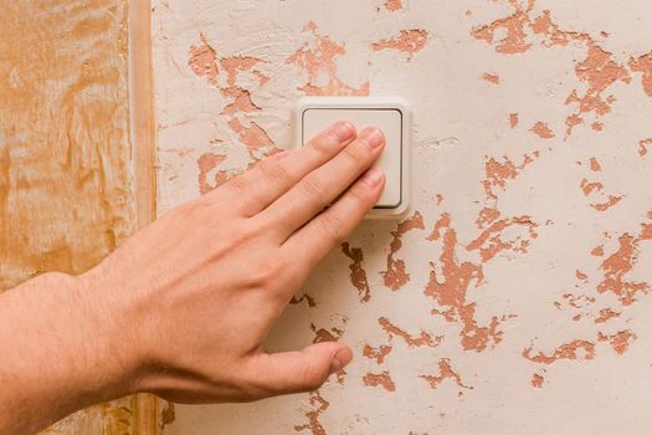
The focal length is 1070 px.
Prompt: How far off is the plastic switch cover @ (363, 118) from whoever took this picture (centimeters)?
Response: 60.8 cm

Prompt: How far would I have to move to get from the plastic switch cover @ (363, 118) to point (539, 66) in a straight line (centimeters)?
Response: 10.5 cm

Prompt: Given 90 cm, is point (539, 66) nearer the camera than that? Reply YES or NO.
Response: YES

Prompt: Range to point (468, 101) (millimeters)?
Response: 616 mm

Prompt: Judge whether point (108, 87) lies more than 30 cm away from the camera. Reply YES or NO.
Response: YES

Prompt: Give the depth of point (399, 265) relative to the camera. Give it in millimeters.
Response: 633 mm

